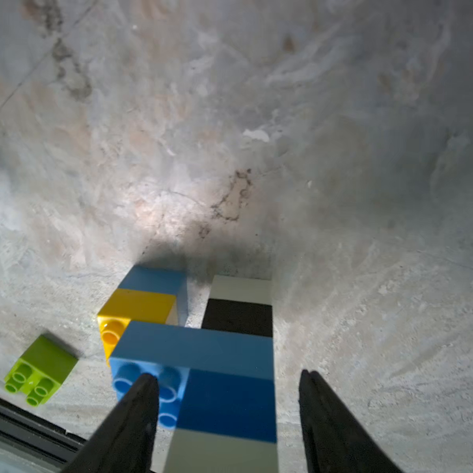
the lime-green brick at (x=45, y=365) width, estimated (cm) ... 3.2
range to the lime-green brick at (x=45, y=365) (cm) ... 18.3
